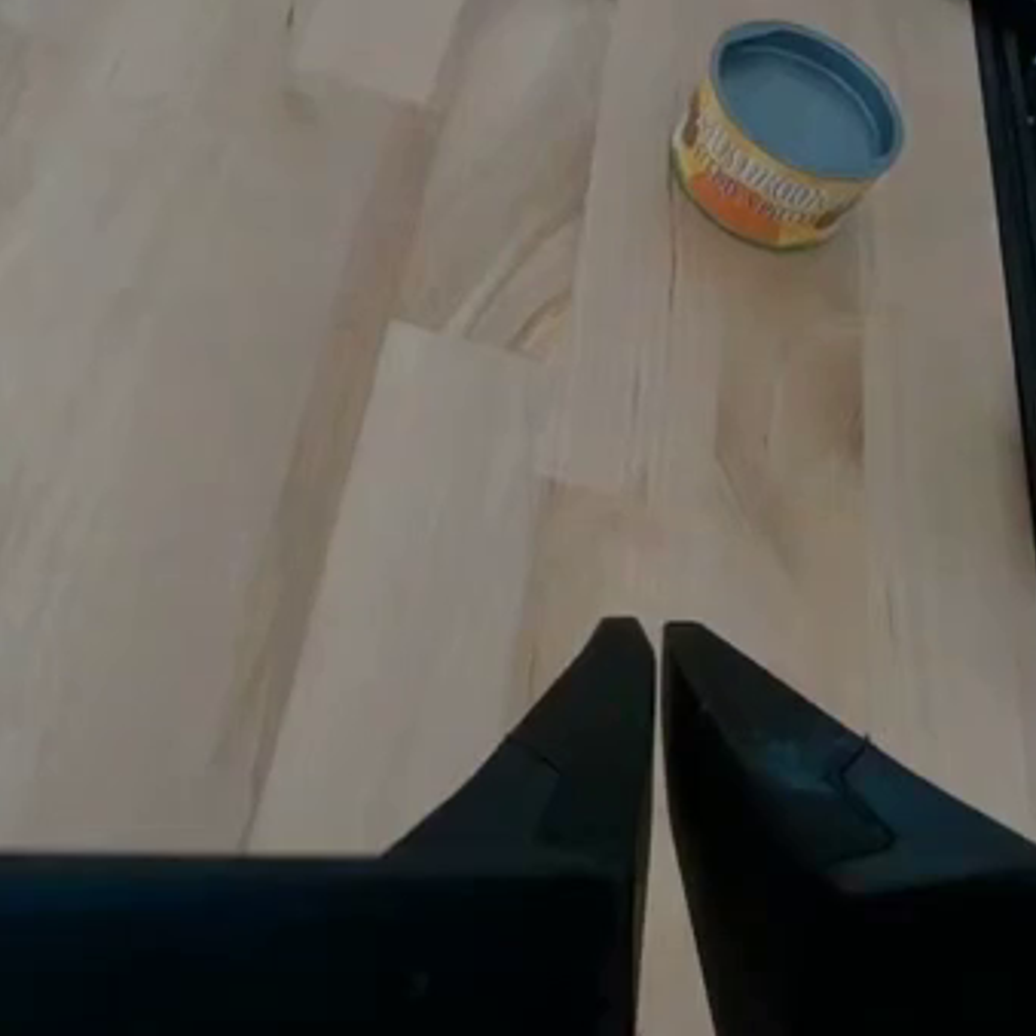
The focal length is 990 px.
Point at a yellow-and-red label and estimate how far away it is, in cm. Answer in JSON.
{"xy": [771, 203], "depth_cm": 29.9}
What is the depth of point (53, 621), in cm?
20.7
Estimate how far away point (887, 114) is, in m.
0.307
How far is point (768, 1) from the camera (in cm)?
37.6
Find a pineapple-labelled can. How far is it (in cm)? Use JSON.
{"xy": [793, 126], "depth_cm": 29.8}
